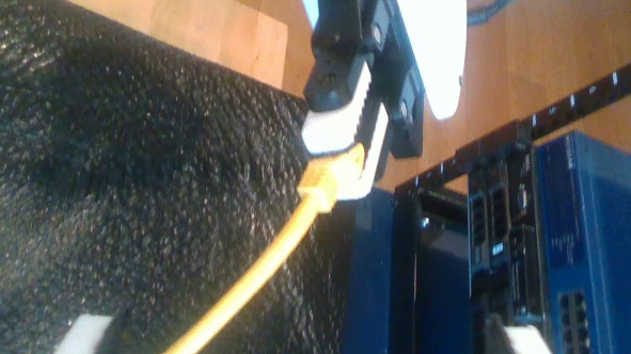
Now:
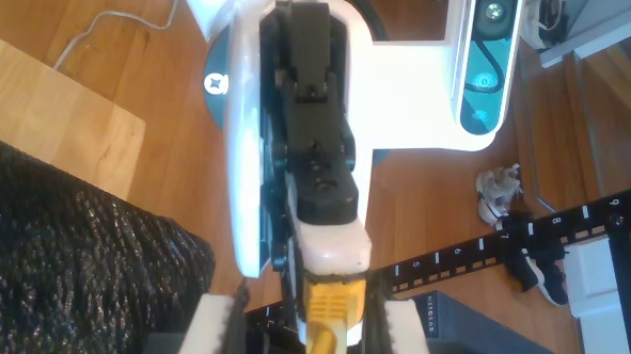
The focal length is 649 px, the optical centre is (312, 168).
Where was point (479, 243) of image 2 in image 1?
[613, 78]
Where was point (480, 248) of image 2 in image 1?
[615, 83]
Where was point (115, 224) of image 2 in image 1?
[274, 108]
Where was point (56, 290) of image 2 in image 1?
[235, 163]
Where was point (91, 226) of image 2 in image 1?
[255, 111]
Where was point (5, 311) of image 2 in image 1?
[199, 181]
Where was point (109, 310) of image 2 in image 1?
[279, 179]
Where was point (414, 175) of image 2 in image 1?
[565, 64]
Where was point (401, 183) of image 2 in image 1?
[552, 75]
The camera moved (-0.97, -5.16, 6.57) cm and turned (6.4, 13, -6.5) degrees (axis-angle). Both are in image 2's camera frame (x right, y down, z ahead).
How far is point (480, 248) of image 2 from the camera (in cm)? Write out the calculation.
Match in image 1: (615, 83)
Lens distortion: small
With the camera's turn undone = (615, 83) rotated by (-6.4, -13, 6.5) degrees = (452, 184)
Disparity in y = 184 - 248 = -64 px
Pixels from centre = 184 - 168 = 16 px
Depth = (focal length · move down - pixels from centre · move ahead) / disparity = (649 · (-5.16) - 16 · 6.57) / (-64) = (-3348.84 - 105.12) / (-64) = -3453.96 / (-64) = 54.0 cm
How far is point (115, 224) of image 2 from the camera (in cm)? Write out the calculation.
Match in image 1: (274, 108)
Lens distortion: small
With the camera's turn undone = (274, 108) rotated by (-6.4, -13, 6.5) degrees = (126, 167)
Disparity in y = 167 - 224 = -57 px
Pixels from centre = 167 - 168 = -1 px
Depth = (focal length · move down - pixels from centre · move ahead) / disparity = (649 · (-5.16) - (-1) · 6.57) / (-57) = (-3348.84 - (-6.57)) / (-57) = -3342.27 / (-57) = 58.6 cm
